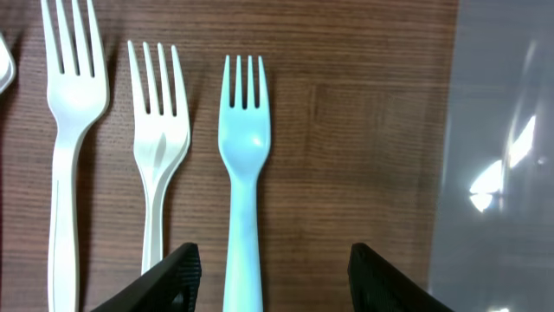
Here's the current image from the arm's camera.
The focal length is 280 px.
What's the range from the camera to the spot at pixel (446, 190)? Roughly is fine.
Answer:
About 6 in
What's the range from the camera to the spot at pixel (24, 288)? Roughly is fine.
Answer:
About 6 in
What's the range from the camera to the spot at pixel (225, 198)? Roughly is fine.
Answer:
About 6 in
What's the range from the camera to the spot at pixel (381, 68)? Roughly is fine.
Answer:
About 6 in
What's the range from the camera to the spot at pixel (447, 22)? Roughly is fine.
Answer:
About 6 in
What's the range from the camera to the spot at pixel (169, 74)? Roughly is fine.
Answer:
About 5 in
